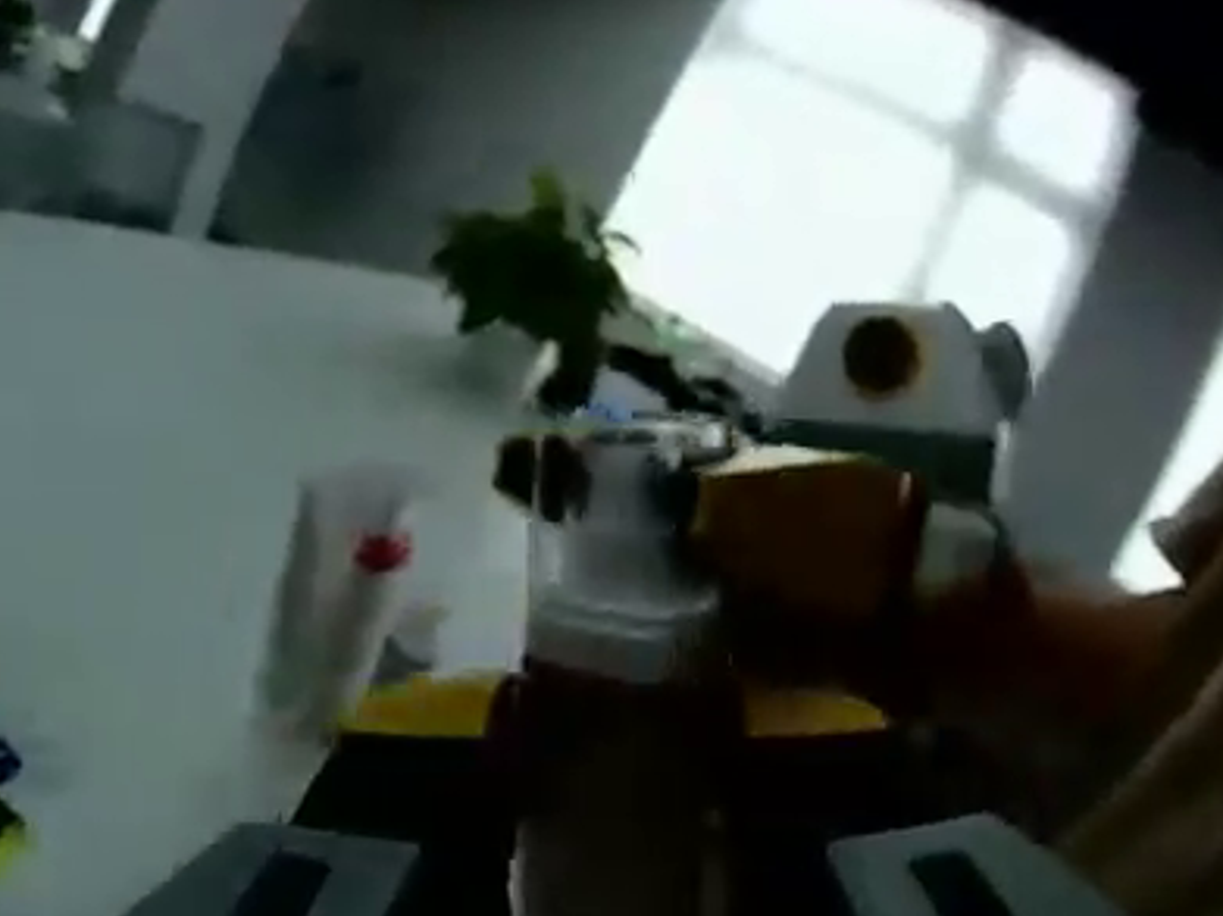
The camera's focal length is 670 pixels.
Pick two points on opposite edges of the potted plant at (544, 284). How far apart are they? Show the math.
Real span ≈ 32.5 cm
Opposite edges: (463, 213), (601, 335)
Apparent span = √((601 - 463)² + (335 - 213)²) = 184 px
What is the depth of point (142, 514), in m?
0.423
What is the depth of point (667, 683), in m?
0.092
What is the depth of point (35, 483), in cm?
36.9
